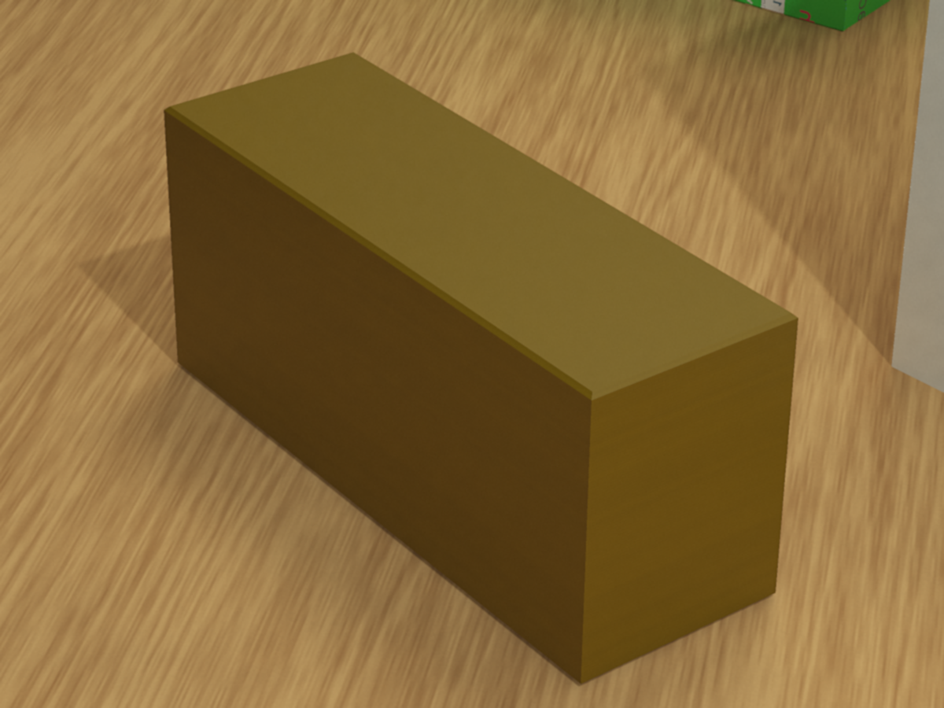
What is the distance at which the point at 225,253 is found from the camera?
53.6 centimetres

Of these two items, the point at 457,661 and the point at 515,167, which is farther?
the point at 515,167

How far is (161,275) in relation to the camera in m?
0.60

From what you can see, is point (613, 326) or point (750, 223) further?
point (750, 223)

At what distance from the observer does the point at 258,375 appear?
541 mm

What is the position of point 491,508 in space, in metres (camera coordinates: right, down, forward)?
(0.003, 0.028, 0.482)

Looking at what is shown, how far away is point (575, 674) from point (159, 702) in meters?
0.07

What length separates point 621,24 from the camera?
0.72 meters

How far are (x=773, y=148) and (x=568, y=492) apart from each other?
22.3cm

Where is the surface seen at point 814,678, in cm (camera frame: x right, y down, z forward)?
(6.1, 5.8, 47.9)

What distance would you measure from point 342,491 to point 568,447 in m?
0.08

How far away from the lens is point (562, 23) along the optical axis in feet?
2.38

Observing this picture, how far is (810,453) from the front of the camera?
1.781 ft

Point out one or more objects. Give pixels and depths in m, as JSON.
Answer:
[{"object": "block", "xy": [483, 357], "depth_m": 0.469}]

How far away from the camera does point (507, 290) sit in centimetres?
47.5

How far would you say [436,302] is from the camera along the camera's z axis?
1.561ft

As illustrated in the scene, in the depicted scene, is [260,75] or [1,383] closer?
[1,383]
